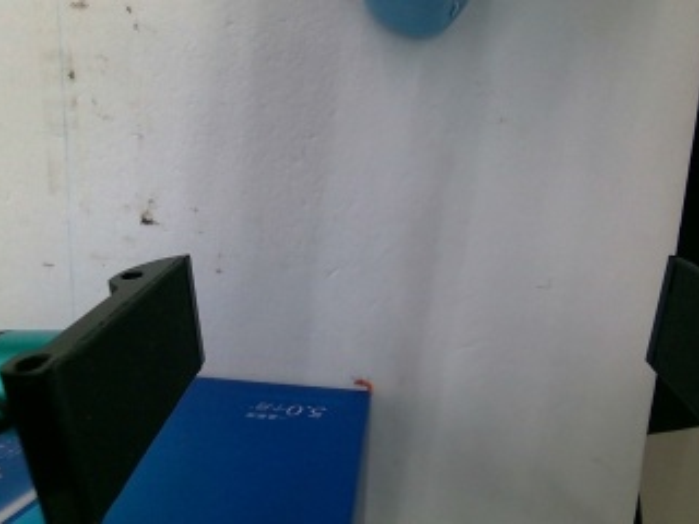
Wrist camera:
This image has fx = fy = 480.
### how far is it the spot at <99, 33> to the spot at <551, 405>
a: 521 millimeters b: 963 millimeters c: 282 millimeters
c

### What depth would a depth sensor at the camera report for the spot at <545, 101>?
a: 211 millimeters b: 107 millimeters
a

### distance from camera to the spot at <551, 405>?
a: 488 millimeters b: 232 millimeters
b

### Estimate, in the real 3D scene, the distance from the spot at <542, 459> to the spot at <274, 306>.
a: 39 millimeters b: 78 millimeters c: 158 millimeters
c

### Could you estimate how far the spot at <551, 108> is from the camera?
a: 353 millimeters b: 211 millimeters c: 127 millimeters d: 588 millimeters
b

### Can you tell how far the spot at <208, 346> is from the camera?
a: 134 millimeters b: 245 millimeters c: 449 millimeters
b

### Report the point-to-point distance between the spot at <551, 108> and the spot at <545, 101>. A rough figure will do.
4 millimeters

